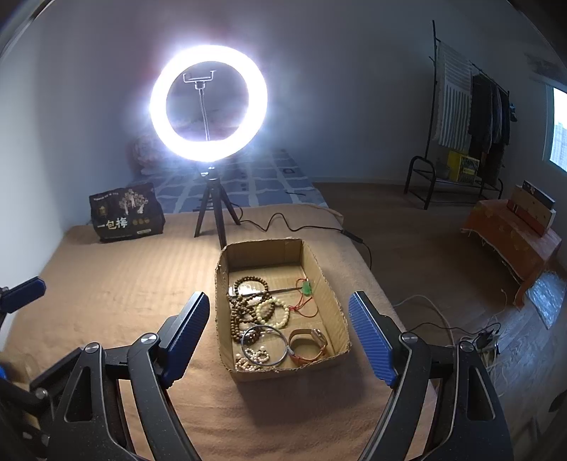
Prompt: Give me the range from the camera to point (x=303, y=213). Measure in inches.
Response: 27.0 inches, roughly.

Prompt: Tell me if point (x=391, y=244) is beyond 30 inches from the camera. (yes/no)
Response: Yes.

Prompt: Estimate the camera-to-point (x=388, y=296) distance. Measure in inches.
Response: Depth: 31.0 inches.

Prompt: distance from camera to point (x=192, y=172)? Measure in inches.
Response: About 42.4 inches from the camera.

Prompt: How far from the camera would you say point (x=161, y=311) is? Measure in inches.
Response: Depth: 13.9 inches.

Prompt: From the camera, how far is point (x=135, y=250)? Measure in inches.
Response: It's roughly 19.8 inches from the lens.

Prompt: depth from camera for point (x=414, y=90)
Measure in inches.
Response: About 53.7 inches from the camera.

